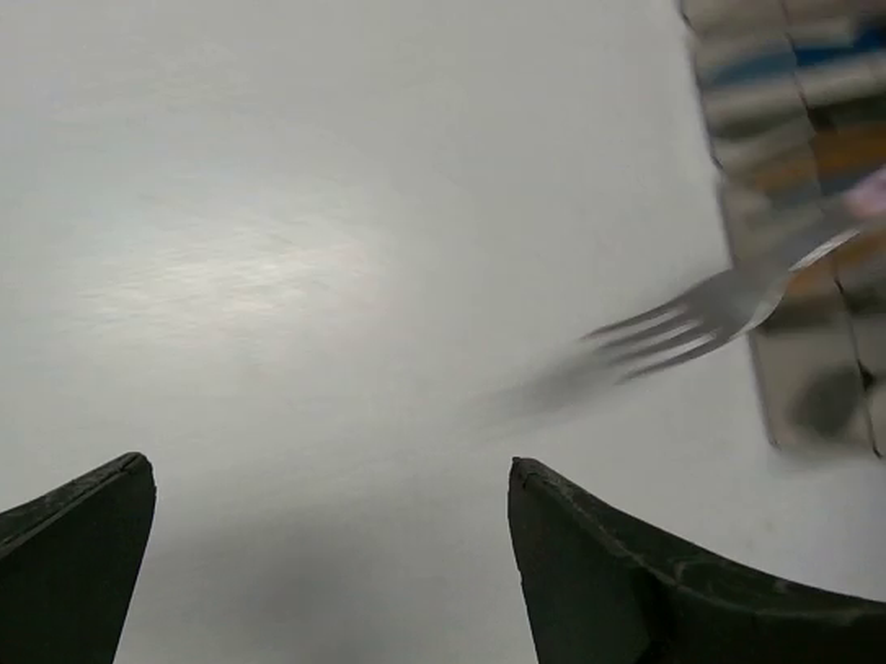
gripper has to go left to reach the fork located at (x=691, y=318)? no
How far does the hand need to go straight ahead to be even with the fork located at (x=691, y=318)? 0.166 m
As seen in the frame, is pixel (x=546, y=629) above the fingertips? no
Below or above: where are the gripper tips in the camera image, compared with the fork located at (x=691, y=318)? below
